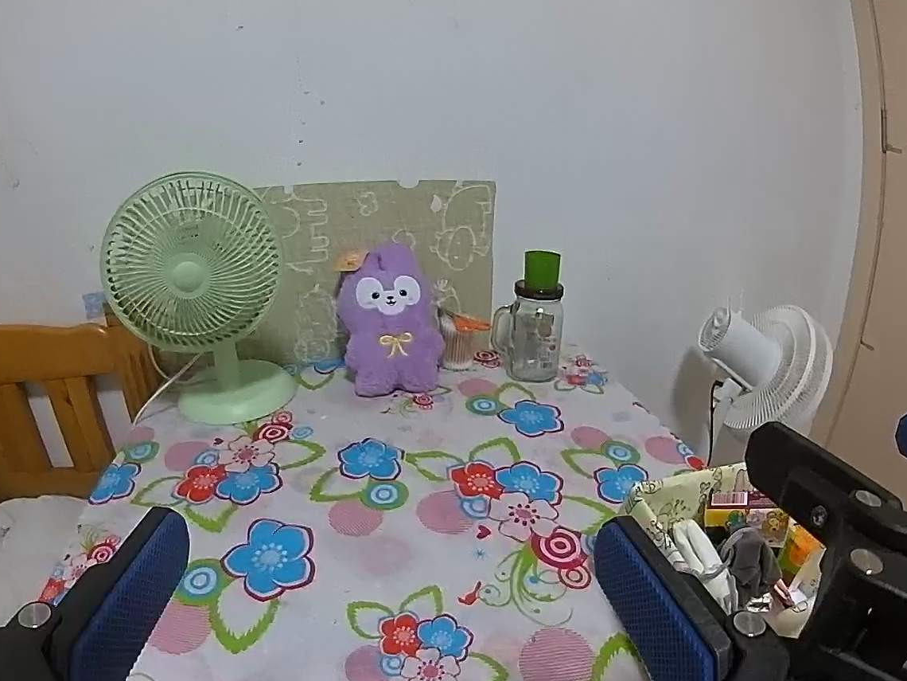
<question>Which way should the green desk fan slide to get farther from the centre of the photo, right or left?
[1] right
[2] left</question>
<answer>2</answer>
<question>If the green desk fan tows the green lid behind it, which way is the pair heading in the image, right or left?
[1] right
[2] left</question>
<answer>2</answer>
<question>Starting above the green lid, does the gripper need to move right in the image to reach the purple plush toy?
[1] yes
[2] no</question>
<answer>2</answer>
